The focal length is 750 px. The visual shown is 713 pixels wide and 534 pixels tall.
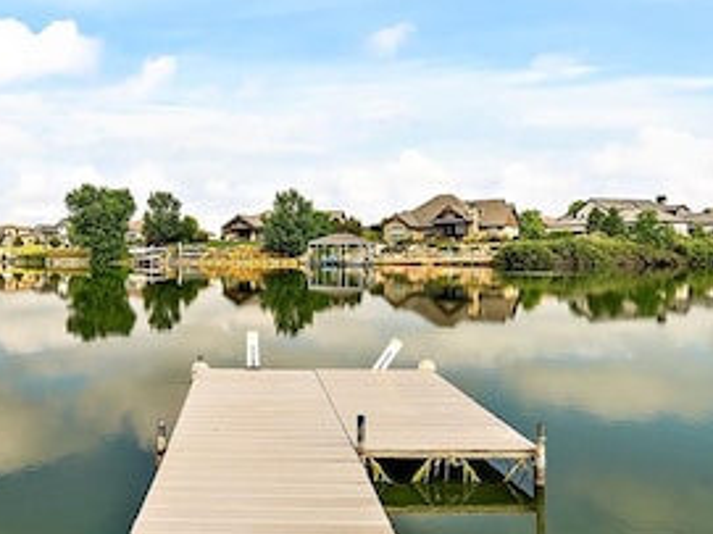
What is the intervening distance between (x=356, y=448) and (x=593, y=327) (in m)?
25.2

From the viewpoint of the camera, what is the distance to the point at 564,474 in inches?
597

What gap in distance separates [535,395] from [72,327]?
2158cm

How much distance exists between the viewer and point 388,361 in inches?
894

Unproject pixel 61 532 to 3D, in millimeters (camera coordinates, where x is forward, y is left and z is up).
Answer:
(11169, 4652, -4179)

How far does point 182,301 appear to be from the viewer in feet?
157

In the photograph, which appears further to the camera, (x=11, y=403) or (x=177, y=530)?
(x=11, y=403)

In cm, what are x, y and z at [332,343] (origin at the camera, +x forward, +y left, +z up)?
(3024, 116, -312)

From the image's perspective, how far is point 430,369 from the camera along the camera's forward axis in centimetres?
2082

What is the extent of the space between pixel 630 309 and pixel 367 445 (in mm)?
34429

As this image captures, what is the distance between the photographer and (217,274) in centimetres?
7770

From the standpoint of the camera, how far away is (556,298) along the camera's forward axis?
50.9 m

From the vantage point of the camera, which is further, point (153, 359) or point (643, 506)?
point (153, 359)

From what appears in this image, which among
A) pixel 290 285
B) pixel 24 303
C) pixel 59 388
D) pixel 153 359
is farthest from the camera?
pixel 290 285

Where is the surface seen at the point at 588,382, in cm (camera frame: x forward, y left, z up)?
(2364, -671, -350)

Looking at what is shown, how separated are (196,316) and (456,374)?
18834 mm

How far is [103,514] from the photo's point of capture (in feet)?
39.3

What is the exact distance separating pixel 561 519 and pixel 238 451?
548cm

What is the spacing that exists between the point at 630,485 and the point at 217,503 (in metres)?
8.30

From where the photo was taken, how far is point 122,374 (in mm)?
22973

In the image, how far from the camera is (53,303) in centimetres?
4356

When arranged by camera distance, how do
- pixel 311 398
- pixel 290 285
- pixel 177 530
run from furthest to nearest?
pixel 290 285 > pixel 311 398 > pixel 177 530
